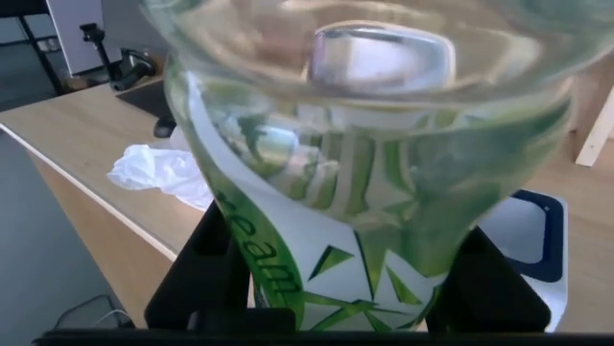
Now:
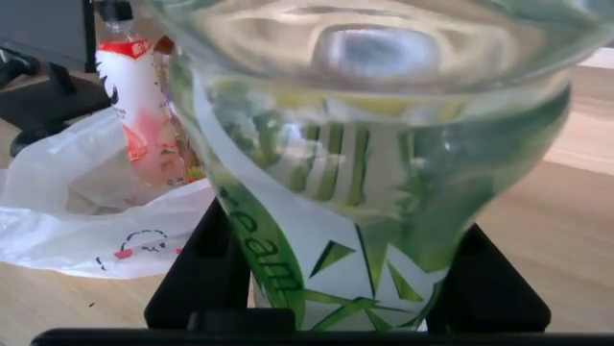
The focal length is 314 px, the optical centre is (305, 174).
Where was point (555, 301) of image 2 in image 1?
out of view
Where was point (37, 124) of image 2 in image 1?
[165, 113]
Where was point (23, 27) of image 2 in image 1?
[158, 35]
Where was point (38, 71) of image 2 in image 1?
[156, 72]
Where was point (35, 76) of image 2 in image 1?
[154, 76]
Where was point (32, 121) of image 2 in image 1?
[160, 111]
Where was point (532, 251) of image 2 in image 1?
out of view
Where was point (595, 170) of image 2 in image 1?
out of view
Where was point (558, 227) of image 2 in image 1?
out of view
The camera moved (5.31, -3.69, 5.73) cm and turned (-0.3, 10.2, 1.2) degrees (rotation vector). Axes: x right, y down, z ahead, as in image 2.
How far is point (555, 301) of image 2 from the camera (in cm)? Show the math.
In image 1: out of view, so can't triangulate
Depth by eye: about 27.7 cm
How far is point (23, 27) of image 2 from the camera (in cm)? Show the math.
In image 1: (158, 35)
Lens distortion: small
Corrected for the turn = (158, 35) rotated by (0.3, -10.2, -1.2) degrees = (79, 22)
Disparity in x = 79 - 23 = 56 px
Pixels from centre = 79 - 305 = -226 px
Depth = (focal length * move right - pixels from centre * move ahead) / disparity = (314 * 5.31 - (-226) * 5.73) / 56 = (1667.34 - (-1294.98)) / 56 = 2962.32 / 56 = 52.9 cm
